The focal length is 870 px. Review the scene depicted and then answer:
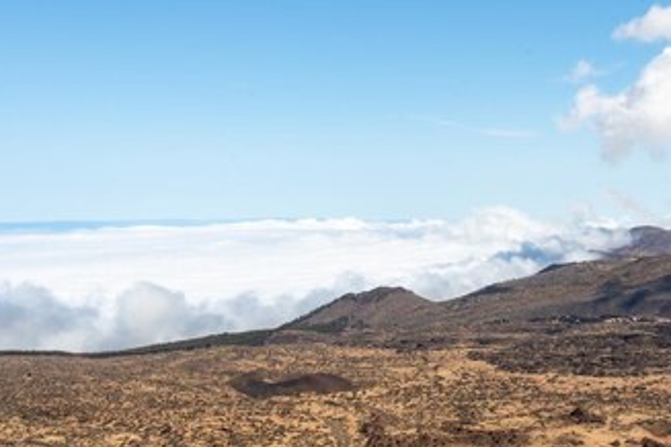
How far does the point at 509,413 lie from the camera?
59.9m

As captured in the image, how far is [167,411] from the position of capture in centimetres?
6585

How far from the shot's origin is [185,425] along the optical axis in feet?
196

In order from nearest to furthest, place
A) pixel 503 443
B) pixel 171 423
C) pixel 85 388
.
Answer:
pixel 503 443
pixel 171 423
pixel 85 388

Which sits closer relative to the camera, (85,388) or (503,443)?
(503,443)

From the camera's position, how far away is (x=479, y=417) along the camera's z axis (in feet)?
193

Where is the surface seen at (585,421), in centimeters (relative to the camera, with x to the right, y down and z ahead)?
(1611, 1280, 5420)

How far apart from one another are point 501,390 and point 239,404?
2152 cm

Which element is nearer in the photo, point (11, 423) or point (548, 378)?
point (11, 423)

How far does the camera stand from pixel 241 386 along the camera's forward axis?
3059 inches

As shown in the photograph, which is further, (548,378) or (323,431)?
(548,378)

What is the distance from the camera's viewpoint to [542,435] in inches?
1963

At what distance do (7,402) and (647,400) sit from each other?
159ft

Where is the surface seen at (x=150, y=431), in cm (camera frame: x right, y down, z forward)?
(-1190, 1363, 5763)

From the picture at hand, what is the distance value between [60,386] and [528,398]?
4048cm

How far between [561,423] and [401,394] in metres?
19.7

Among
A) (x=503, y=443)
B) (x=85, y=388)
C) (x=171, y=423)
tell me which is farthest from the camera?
(x=85, y=388)

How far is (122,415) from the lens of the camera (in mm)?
64547

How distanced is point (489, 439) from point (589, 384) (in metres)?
26.6

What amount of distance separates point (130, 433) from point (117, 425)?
11.1 ft

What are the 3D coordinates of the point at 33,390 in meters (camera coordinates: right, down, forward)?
(-24.98, 14.13, 75.34)

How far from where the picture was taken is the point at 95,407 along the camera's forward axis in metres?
67.7

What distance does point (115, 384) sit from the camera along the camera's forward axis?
7992 cm
